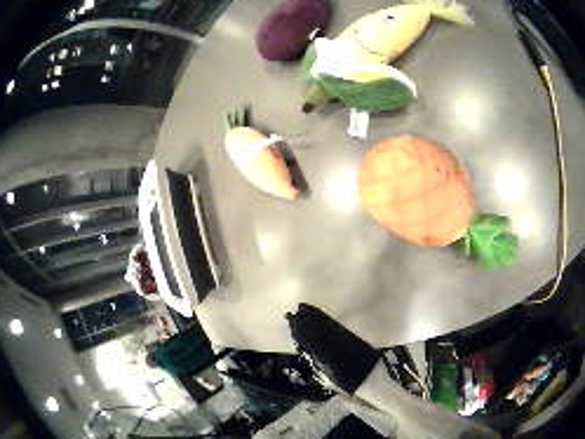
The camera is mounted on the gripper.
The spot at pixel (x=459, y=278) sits 0.140 meters from the camera.
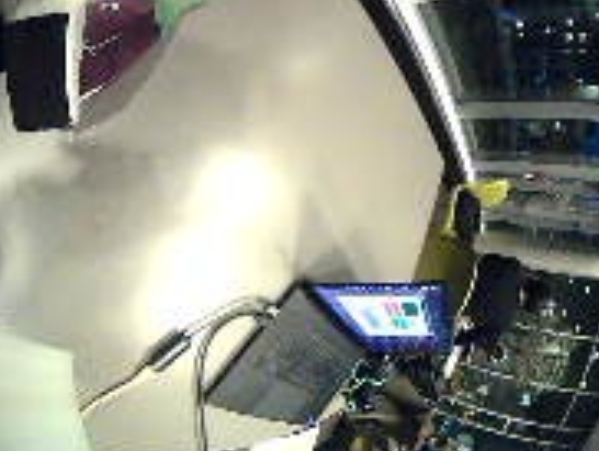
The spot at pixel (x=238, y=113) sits 0.298 meters from the camera.
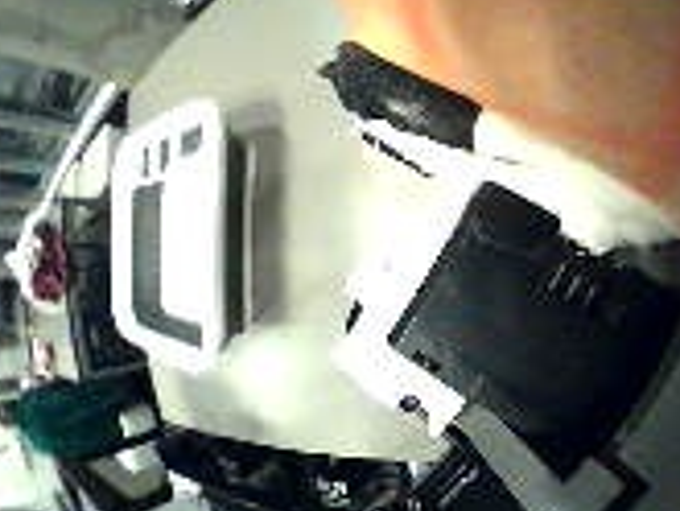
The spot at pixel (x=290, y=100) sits 0.445 meters from the camera.
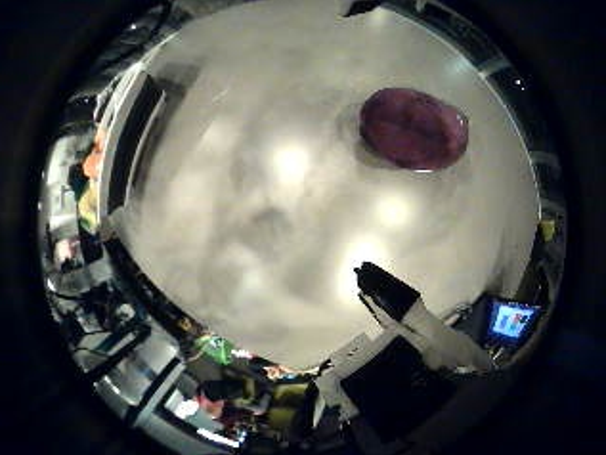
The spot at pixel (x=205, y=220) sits 0.204 meters from the camera.
